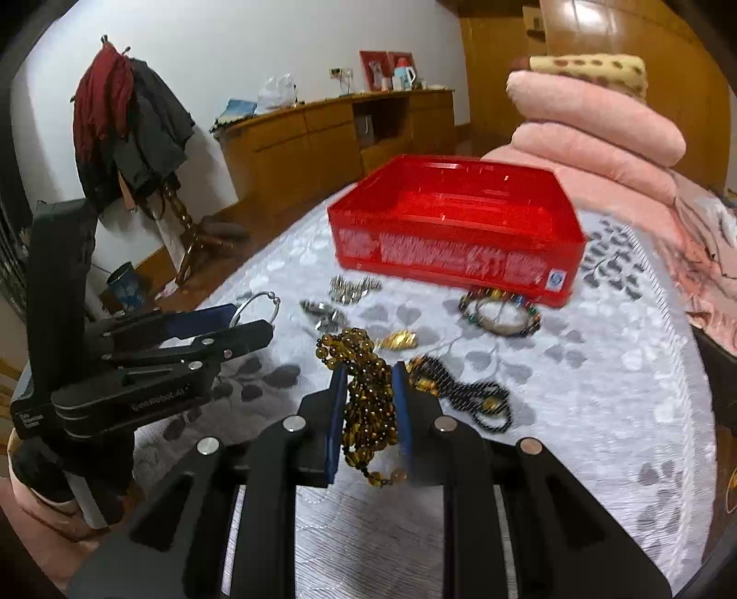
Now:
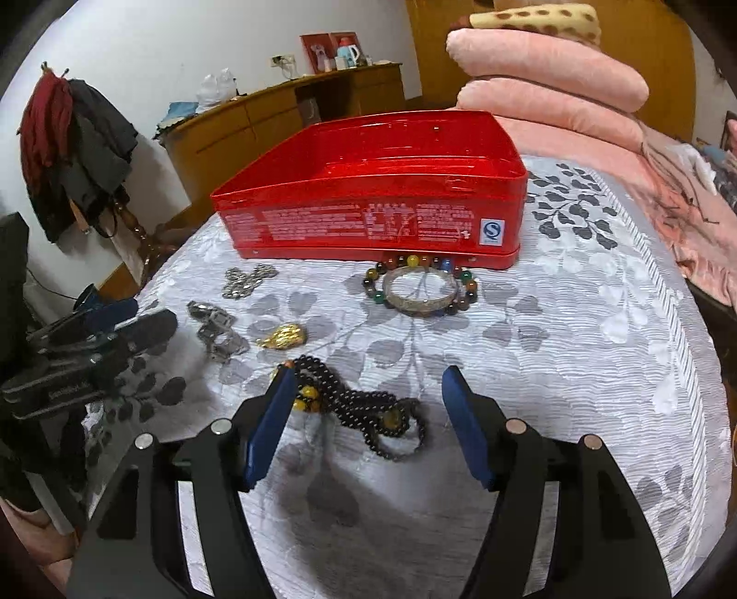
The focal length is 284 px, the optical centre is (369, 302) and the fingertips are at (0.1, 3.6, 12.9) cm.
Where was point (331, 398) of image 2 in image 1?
[445, 388]
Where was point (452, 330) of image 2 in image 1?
[524, 348]
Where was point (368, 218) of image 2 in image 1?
[469, 257]
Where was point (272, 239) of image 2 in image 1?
[380, 258]
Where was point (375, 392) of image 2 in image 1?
[478, 384]
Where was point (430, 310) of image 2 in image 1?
[511, 332]
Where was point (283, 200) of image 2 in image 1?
[401, 230]
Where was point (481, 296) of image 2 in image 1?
[543, 326]
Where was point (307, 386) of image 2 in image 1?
[424, 378]
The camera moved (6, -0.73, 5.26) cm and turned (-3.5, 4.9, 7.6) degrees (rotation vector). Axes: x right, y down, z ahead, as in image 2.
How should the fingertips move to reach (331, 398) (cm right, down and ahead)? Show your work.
Same point in image 1: (445, 388)
Lens distortion: too large to triangulate
Estimated depth ≈ 13.2 cm
Right of the camera ≈ -1.9 cm
Down from the camera ≈ 4.7 cm
From the fingertips = (right, down, depth) − fingertips = (-1.9, 4.7, 13.2) − (0.1, 3.6, 12.9) = (-2.0, 1.1, 0.3) cm
Between the fingers? maybe
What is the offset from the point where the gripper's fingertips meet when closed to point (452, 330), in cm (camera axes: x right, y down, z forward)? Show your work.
Same point in image 1: (524, 348)
Lens distortion: too large to triangulate
Estimated depth ≈ 15.7 cm
Right of the camera = (x − centre x) × depth ÷ focal length = (452 − 369) × 15.7 ÷ 284 = 4.6 cm
Down from the camera = (y − centre y) × depth ÷ focal length = (330 − 302) × 15.7 ÷ 284 = 1.5 cm
From the fingertips = (right, down, depth) − fingertips = (4.6, 1.5, 15.7) − (0.1, 3.6, 12.9) = (4.5, -2.1, 2.8) cm
Between the fingers? no
